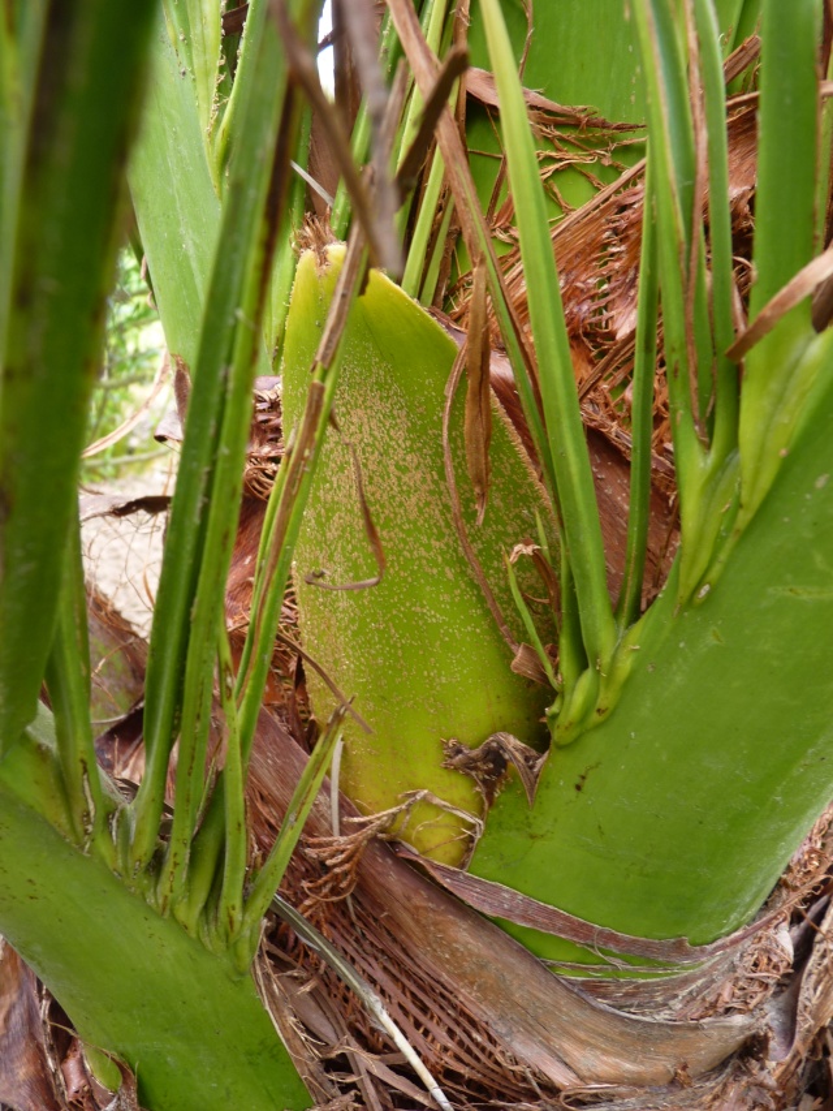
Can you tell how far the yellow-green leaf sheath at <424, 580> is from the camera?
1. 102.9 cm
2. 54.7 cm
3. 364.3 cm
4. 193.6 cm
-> 2
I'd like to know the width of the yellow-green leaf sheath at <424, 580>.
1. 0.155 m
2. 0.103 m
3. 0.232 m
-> 2
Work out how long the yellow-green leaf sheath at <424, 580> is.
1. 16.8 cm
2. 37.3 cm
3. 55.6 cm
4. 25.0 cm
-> 4
